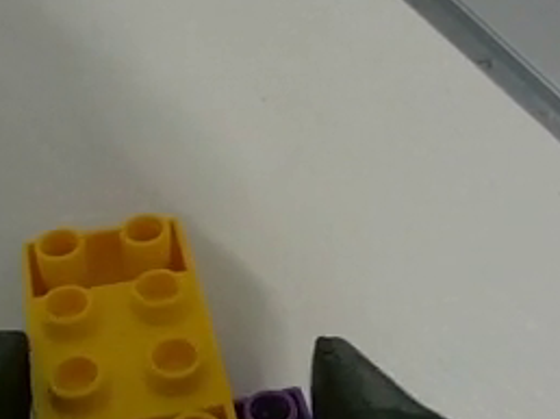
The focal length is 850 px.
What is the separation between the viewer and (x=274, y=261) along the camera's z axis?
17.8 cm

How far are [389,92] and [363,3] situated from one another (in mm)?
21

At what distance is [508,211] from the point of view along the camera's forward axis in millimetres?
189

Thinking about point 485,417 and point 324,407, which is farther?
point 485,417

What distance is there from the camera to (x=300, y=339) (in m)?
0.175

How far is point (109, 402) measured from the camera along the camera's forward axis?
127 millimetres

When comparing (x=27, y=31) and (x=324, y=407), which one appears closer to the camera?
(x=324, y=407)

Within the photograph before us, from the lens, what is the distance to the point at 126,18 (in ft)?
0.604

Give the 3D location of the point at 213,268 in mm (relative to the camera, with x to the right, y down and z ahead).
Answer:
(-14, 12, 175)

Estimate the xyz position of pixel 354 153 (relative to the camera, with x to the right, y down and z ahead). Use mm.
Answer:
(16, -12, 186)

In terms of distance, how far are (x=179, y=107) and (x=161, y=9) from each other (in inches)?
0.89

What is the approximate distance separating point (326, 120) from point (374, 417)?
9.5 centimetres

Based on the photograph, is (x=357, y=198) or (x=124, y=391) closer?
(x=124, y=391)

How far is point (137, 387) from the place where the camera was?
0.130 metres

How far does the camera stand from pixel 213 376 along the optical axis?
0.435 feet

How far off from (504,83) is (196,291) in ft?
0.336

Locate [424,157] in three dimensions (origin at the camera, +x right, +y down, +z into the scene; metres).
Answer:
(0.031, -0.011, 0.189)

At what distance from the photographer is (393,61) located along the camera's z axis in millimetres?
192

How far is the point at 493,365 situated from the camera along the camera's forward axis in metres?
0.181

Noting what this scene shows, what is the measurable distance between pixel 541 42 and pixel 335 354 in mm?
114

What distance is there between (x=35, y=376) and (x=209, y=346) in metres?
0.028
